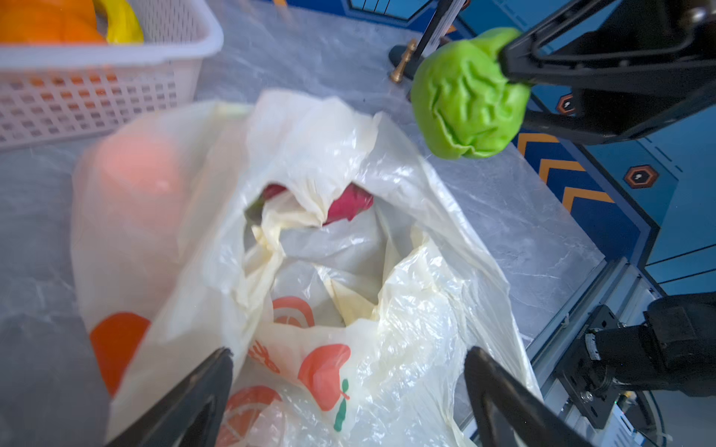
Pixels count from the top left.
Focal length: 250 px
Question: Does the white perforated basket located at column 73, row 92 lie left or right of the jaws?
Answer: left

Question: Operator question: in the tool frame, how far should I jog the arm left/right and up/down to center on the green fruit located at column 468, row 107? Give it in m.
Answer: 0.066 meters right, then 0.077 meters up

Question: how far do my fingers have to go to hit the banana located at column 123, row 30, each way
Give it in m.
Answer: 0.261 meters left, then 0.140 meters up, then 0.287 meters forward

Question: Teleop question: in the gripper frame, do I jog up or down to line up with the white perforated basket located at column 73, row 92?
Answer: up

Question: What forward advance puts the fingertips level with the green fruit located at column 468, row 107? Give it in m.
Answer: 0.088 meters

